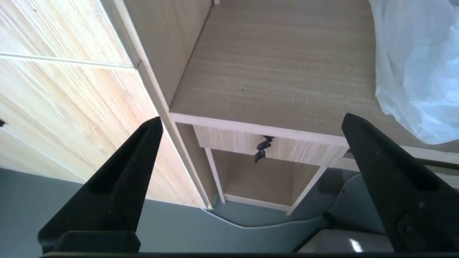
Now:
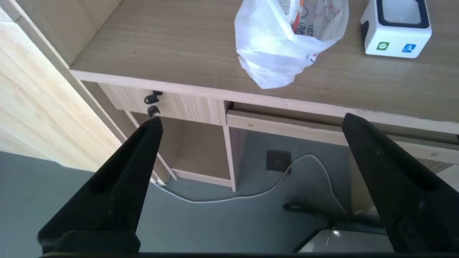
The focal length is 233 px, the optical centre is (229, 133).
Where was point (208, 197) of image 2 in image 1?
[260, 222]
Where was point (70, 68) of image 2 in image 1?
[170, 110]
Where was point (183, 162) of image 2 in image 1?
[236, 186]
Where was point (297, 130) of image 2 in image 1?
hidden
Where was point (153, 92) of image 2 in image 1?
[265, 137]
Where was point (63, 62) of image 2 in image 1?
[164, 105]
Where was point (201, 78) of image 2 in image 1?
[336, 125]
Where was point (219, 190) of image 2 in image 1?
[272, 215]
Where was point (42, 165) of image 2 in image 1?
[76, 187]
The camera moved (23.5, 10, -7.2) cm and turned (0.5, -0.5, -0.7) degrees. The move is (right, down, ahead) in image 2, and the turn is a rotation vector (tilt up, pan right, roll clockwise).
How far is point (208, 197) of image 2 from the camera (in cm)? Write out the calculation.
Same point in image 1: (260, 222)
Lens distortion: small
Corrected for the turn = (260, 222) rotated by (-0.5, 0.5, 0.7) degrees = (261, 225)
Shift in x = 261 − 208 = 53 px
Pixels from centre = 261 − 229 = 32 px
Depth = (focal length × move right − pixels from centre × move ahead) / shift = (233 × 23.5 − 32 × (-7.2)) / 53 = (5475.5 − (-230.4)) / 53 = 5705.9 / 53 = 107.7 cm
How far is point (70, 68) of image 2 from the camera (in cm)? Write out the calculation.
Same point in image 1: (170, 110)
Lens distortion: small
Corrected for the turn = (170, 110) rotated by (-0.5, 0.5, 0.7) degrees = (172, 111)
Shift in x = 172 − 70 = 102 px
Pixels from centre = 172 − 229 = -57 px
Depth = (focal length × move right − pixels from centre × move ahead) / shift = (233 × 23.5 − (-57) × (-7.2)) / 102 = (5475.5 − 410.4) / 102 = 5065.1 / 102 = 49.7 cm
